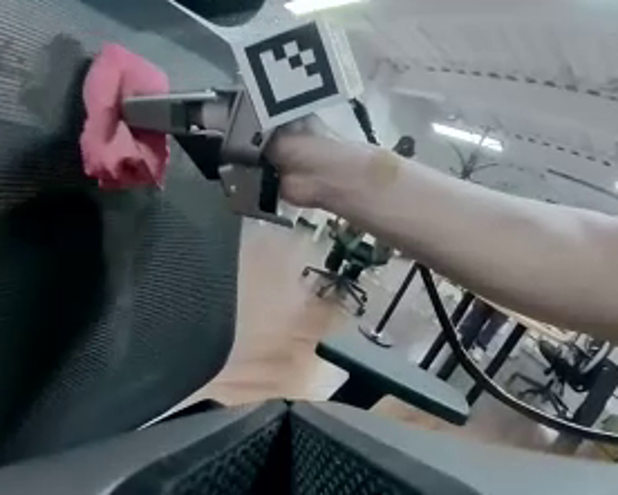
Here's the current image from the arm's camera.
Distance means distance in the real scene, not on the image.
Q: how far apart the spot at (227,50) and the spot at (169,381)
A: About 41.1 cm
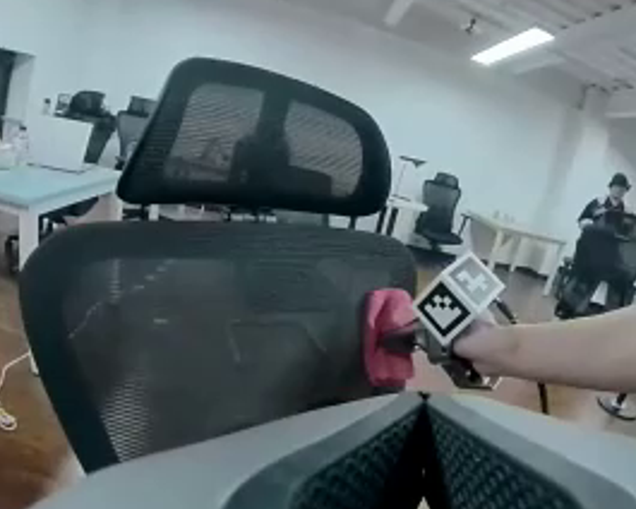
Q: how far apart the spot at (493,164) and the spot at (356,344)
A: About 394.6 cm
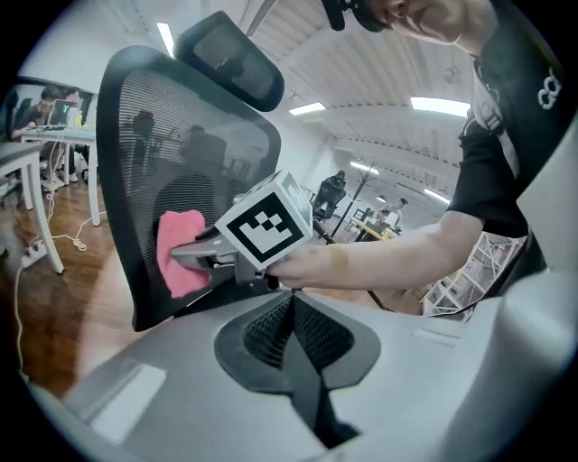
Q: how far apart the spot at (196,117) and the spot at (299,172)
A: About 422.1 cm
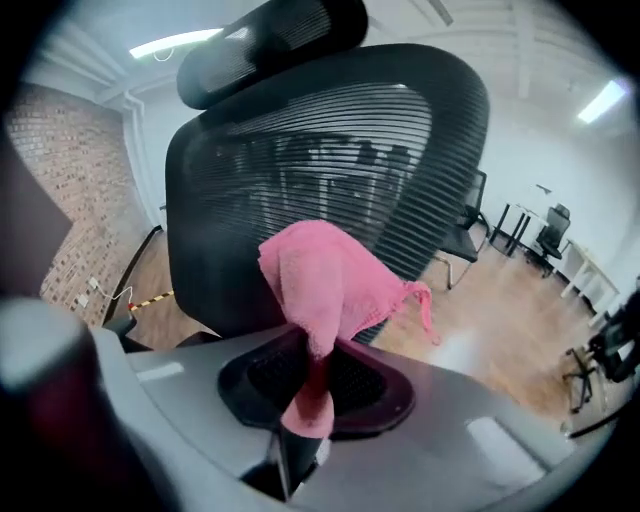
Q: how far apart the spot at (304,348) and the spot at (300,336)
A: About 1.2 cm
